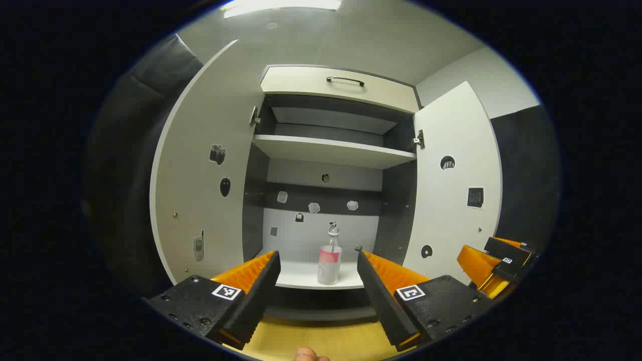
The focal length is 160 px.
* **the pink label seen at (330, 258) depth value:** 36 cm.
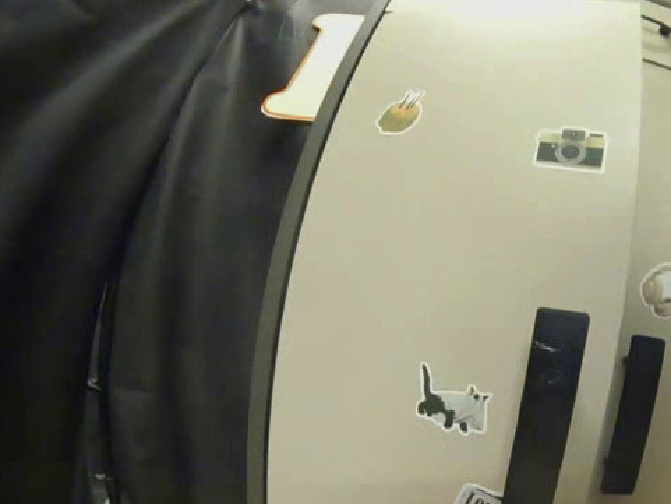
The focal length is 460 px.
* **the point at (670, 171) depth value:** 25 cm.
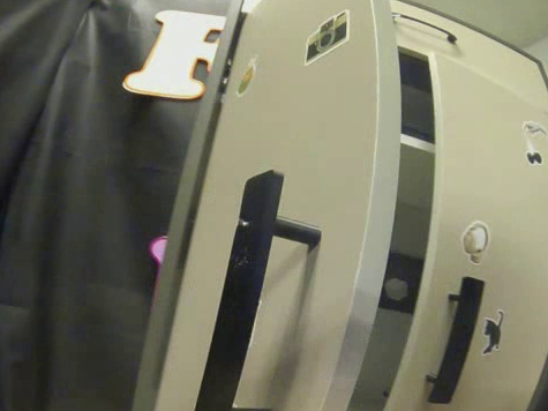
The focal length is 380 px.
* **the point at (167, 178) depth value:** 70 cm.
